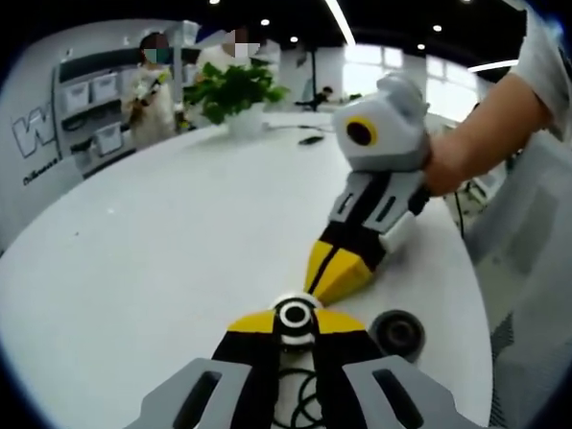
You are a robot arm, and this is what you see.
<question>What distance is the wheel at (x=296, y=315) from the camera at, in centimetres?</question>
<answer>Roughly 11.5 cm.</answer>
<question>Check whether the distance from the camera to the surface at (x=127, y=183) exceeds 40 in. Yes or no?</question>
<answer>no</answer>
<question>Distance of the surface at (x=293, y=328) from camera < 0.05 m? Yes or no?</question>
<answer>no</answer>
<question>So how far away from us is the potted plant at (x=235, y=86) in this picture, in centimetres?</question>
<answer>It's roughly 57.2 cm from the lens.</answer>
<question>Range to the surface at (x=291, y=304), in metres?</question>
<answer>It's roughly 0.121 m from the lens.</answer>
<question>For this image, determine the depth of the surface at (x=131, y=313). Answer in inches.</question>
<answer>It's 5.1 in away.</answer>
